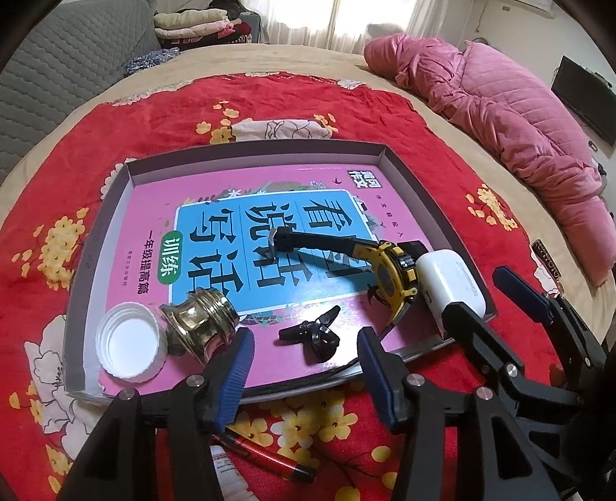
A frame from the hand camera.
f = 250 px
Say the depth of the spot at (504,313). ~18.2cm.
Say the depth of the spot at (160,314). ~14.1cm.
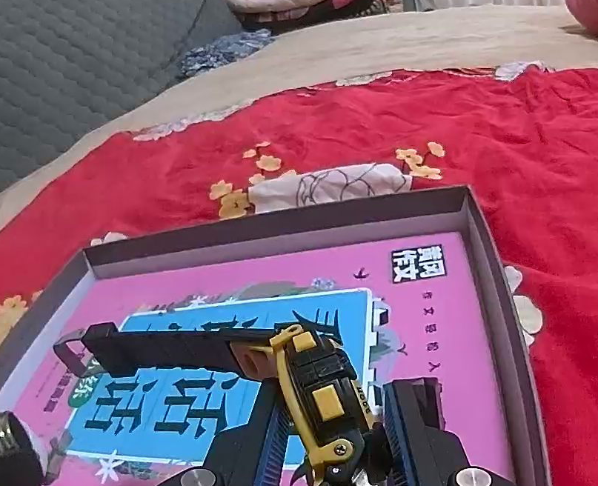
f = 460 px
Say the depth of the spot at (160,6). ~133.5cm.
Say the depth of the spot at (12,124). ~82.6cm.
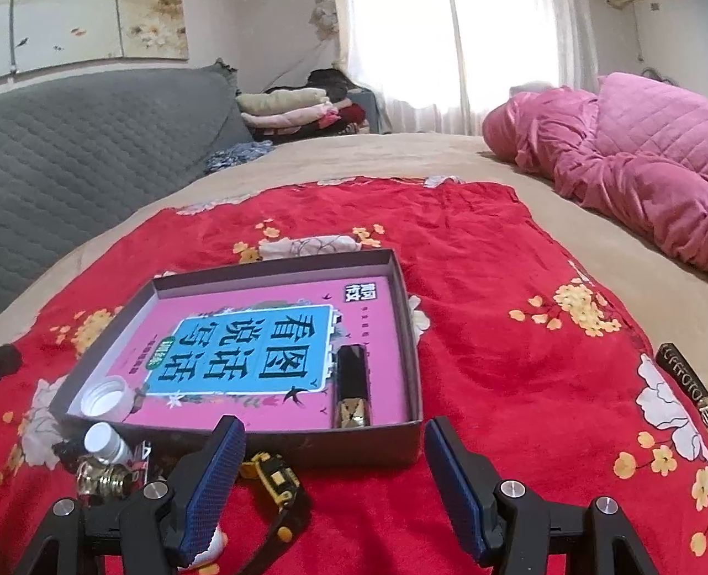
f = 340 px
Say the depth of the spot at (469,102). ~235.0cm.
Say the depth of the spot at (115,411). ~20.9cm.
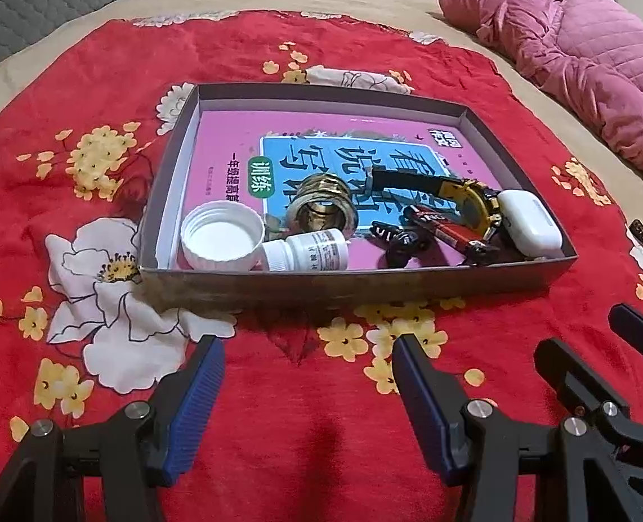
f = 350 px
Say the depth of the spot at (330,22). ~56.8cm.
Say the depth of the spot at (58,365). ~14.1cm.
